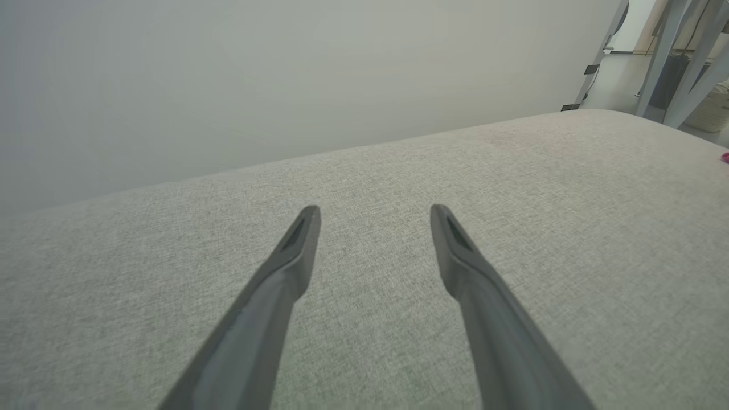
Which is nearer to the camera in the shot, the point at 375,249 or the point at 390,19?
the point at 375,249

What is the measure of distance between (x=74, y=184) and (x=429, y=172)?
502 mm

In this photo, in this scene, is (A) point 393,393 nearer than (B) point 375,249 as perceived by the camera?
Yes

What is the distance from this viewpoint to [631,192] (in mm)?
229

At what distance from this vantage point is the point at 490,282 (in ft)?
0.234

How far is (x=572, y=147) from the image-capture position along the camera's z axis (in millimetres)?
300

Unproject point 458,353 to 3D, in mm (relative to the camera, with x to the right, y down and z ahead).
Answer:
(41, 67, 117)

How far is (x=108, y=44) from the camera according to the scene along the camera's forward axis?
31.4cm

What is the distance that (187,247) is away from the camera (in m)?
0.158

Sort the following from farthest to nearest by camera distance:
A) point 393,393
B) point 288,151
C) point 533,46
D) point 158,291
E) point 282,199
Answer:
point 533,46 > point 288,151 > point 282,199 > point 158,291 > point 393,393

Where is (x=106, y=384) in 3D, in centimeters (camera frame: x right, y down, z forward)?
(-9.9, 7.3, 10.0)

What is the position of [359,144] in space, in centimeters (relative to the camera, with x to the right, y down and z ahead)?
(-0.8, -9.5, 51.2)

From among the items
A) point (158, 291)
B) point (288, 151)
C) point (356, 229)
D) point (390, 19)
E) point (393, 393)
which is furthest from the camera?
point (288, 151)

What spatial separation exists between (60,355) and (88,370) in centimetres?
1.8

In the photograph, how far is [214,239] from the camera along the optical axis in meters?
0.165

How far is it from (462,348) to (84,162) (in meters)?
0.523

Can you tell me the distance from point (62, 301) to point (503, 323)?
19.1 centimetres

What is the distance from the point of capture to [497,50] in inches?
19.82

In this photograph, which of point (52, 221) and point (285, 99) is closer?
point (52, 221)

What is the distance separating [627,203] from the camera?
8.46 inches

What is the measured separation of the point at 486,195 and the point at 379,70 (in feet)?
1.041

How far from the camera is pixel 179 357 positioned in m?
0.110

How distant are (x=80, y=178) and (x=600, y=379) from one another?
0.591m
